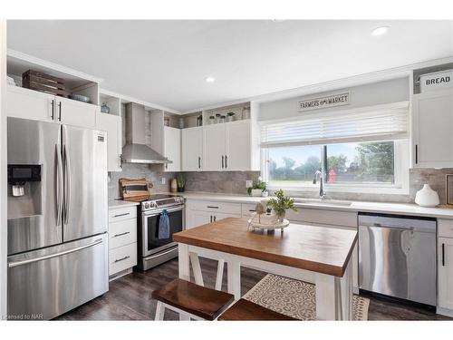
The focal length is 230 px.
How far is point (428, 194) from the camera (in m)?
2.424
